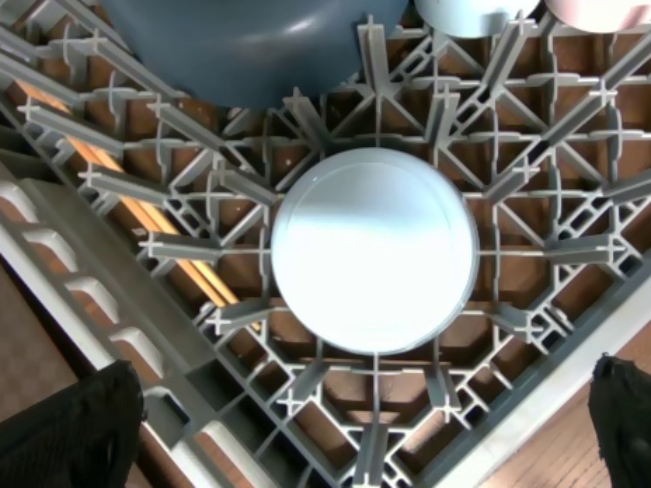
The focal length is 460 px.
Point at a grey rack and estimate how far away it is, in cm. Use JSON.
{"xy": [0, 159], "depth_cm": 28.8}
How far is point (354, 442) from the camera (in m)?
0.29
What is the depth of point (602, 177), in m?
0.29
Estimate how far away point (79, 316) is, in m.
0.23
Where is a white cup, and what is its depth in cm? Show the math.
Position in the image: (467, 10)
Edge pixels: (418, 10), (532, 10)
Span in the image = 532 - 418 = 114 px
Physical span ≈ 6.3 cm
Distance from the camera = focal length × physical span / span in the image = 460 × 6.3 / 114 = 25.4 cm
